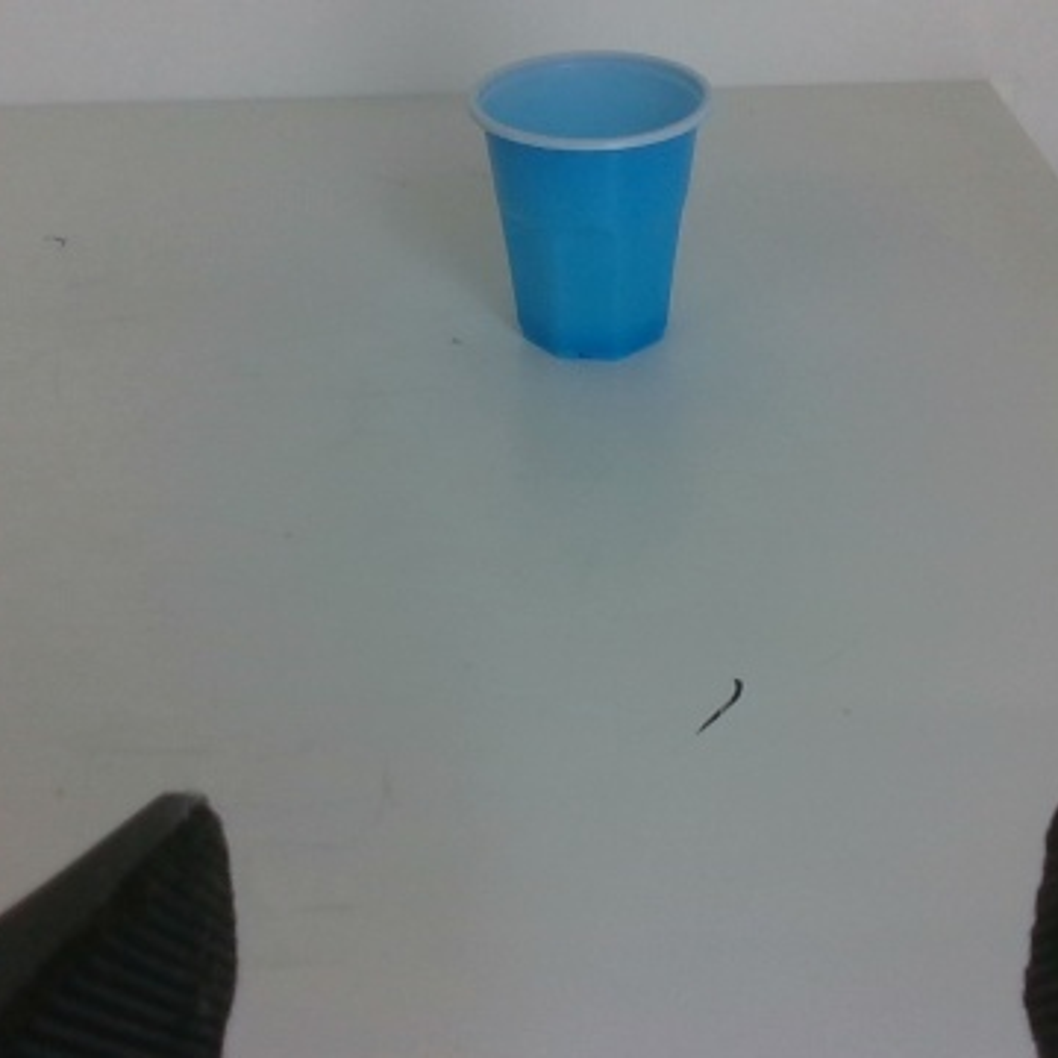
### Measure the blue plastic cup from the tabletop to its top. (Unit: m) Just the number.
0.076

